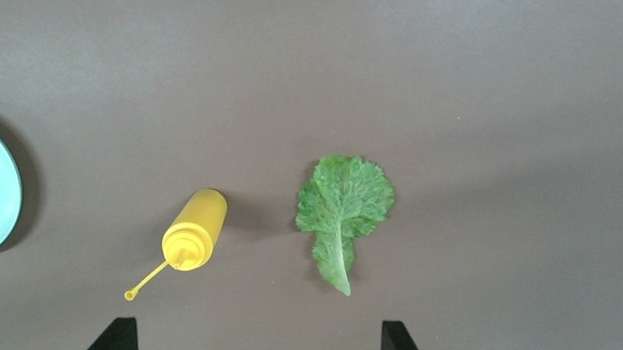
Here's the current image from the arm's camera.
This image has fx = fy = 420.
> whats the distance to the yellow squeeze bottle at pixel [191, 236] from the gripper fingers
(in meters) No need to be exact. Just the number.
0.22
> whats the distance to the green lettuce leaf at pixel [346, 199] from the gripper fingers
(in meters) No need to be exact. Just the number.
0.36
